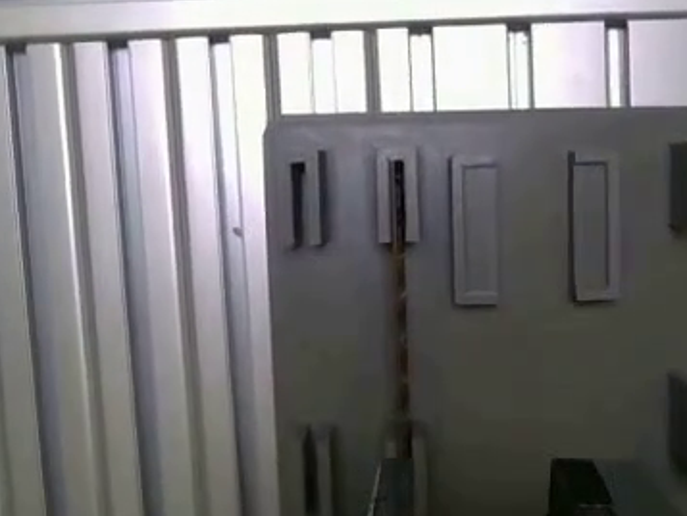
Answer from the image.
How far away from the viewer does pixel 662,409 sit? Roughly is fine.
It's roughly 30 cm from the lens.
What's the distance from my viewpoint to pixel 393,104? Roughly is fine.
30 cm from the camera.
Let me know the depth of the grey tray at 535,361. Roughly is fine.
30 cm from the camera.
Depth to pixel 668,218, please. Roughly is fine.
Approximately 29 cm.
